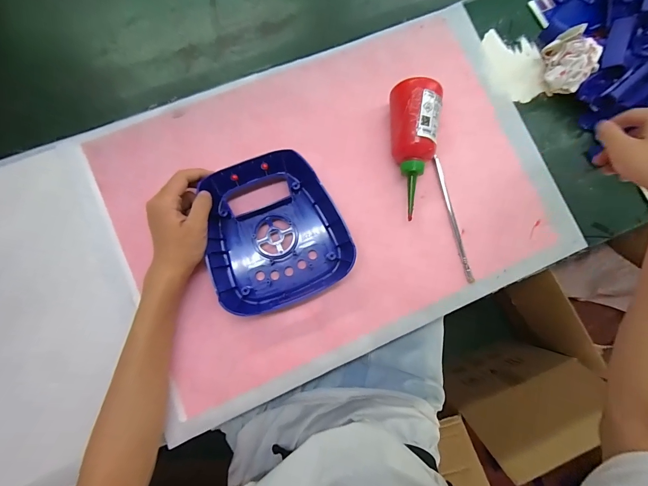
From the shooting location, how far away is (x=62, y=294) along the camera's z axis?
0.395 meters

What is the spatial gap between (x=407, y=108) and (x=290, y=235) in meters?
0.214

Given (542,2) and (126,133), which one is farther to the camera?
(542,2)

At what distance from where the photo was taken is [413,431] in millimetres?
475

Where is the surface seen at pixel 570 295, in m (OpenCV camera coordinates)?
(0.849, 0.180, 1.076)

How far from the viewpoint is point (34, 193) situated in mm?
375

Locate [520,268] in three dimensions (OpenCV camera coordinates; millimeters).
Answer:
(267, 35, 424)

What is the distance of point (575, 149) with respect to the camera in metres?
0.456

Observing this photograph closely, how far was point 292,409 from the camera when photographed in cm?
50.1

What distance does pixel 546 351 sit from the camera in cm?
92.8

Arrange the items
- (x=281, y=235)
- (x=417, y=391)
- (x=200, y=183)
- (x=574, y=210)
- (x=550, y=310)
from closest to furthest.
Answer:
1. (x=200, y=183)
2. (x=281, y=235)
3. (x=574, y=210)
4. (x=417, y=391)
5. (x=550, y=310)

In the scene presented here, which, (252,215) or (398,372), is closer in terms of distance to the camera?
(252,215)

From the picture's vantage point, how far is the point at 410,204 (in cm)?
40.2

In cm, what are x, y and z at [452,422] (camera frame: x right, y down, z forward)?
(34.1, 47.8, 83.1)

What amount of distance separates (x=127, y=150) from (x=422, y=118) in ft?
1.229

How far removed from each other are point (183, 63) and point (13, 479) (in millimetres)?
586

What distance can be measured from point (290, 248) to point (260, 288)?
0.062 m

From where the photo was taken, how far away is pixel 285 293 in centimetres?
38.7

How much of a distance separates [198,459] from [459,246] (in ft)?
2.091

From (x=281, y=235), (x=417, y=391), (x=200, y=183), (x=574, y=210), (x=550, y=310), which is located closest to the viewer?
(x=200, y=183)

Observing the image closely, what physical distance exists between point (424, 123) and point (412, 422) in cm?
43.4

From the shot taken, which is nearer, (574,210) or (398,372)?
(574,210)

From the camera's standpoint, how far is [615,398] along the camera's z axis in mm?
321
